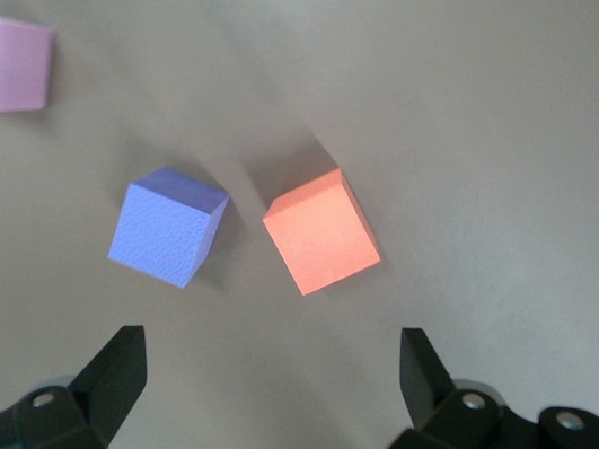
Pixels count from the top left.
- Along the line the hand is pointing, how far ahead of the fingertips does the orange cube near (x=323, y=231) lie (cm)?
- 13.5 cm
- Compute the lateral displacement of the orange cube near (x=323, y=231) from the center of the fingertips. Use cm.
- 2.6 cm to the right
